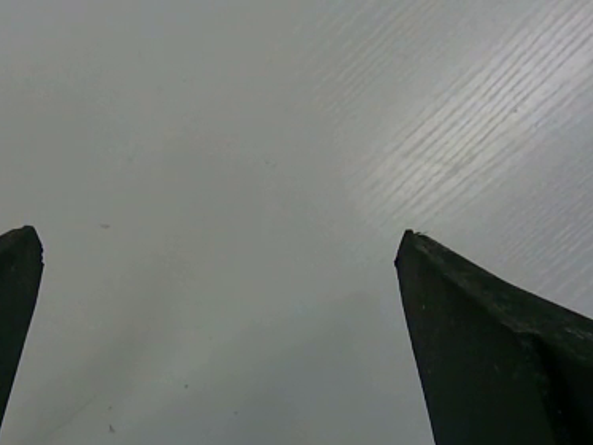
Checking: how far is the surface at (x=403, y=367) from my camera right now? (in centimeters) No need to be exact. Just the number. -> 28
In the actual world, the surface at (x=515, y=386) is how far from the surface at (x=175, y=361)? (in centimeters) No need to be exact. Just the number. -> 22
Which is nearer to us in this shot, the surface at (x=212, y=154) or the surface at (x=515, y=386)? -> surface at (x=515, y=386)
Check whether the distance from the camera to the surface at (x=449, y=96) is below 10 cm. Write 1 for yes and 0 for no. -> 0
